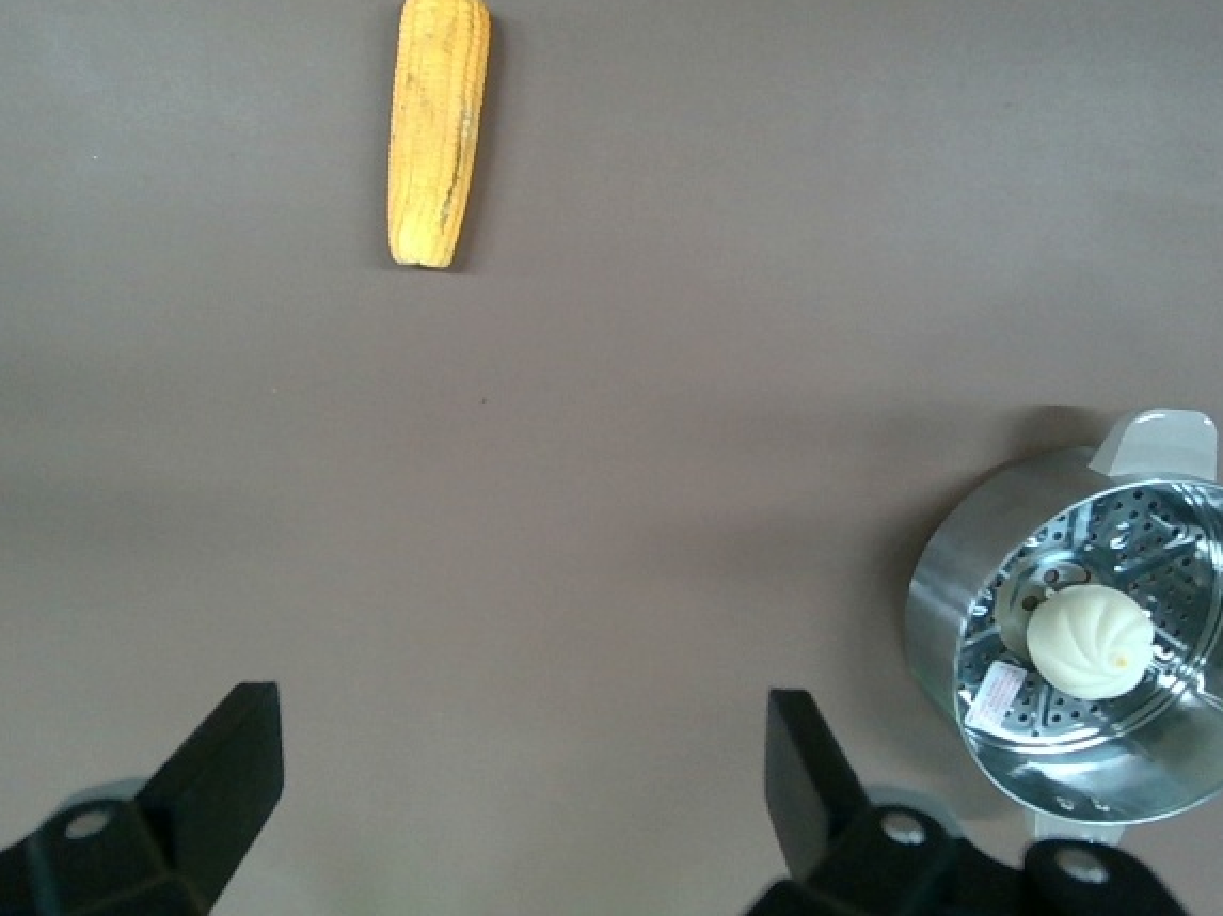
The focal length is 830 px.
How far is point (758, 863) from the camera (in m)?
0.625
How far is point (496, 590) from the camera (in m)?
0.567
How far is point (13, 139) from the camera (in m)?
0.491
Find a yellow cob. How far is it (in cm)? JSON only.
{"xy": [445, 20], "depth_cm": 44.5}
